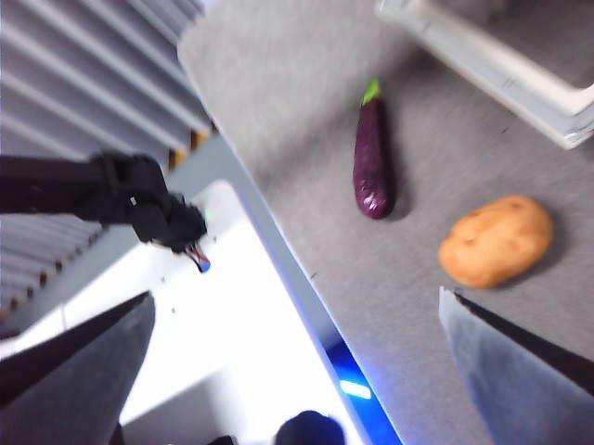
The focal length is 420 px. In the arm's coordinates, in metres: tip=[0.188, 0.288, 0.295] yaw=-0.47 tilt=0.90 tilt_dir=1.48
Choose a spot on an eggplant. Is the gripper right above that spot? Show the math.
Eggplant: at (374, 197)
Where the gripper would land: (437, 378)
Gap right in the picture ≈ -0.034 m
Gap up in the picture ≈ 0.170 m
Picture right, in the arm's axes = (cos(yaw), sin(yaw)) = (cos(-0.47), sin(-0.47)) = (0.892, -0.453)
Picture up, in the arm's axes = (-sin(yaw), cos(yaw)) = (0.453, 0.892)
Move = gap right · picture right + gap up · picture up = -0.034 · (0.892, -0.453) + 0.170 · (0.453, 0.892) = (0.047, 0.167) m
Target = tip + move = (0.188, 0.288) + (0.047, 0.167) = (0.235, 0.455) m
Distance to move = √(0.047² + 0.167²) = 0.173 m
Lined up (within 0.02 m)? 0.173 ≥ 0.02, so no
